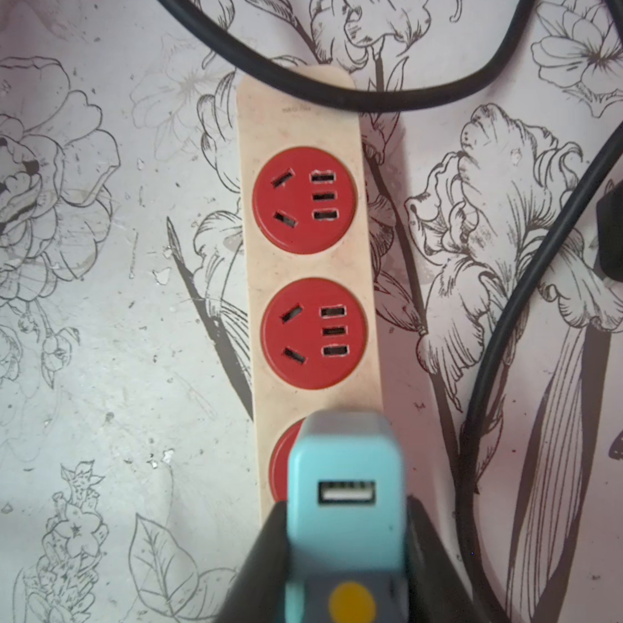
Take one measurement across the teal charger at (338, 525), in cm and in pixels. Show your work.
Physical size ≈ 2.5 cm
Edge pixels: (286, 524), (405, 527)
Apparent size = √((405 - 286)² + (527 - 524)²) = 119 px
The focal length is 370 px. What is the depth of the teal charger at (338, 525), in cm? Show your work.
Distance = focal length · physical size / apparent size = 370 · 2.5 / 119 = 7.8 cm
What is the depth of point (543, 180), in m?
0.17
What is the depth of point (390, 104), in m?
0.14
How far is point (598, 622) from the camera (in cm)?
15.5
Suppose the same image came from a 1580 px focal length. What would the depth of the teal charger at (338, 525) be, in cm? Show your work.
Distance = focal length · physical size / apparent size = 1580 · 2.5 / 119 = 33.2 cm
